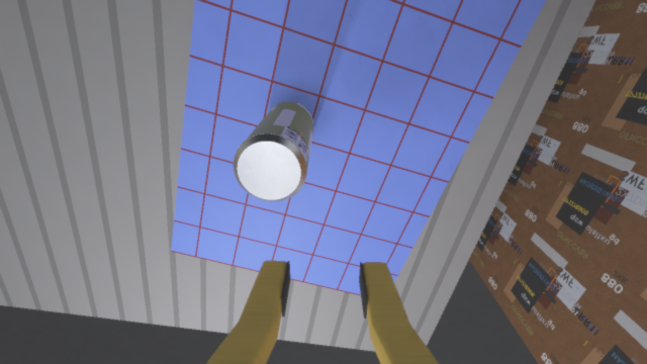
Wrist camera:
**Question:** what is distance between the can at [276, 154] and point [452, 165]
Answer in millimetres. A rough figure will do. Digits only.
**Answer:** 236

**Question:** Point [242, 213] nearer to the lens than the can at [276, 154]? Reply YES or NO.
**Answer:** NO

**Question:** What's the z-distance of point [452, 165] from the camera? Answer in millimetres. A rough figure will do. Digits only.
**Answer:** 345

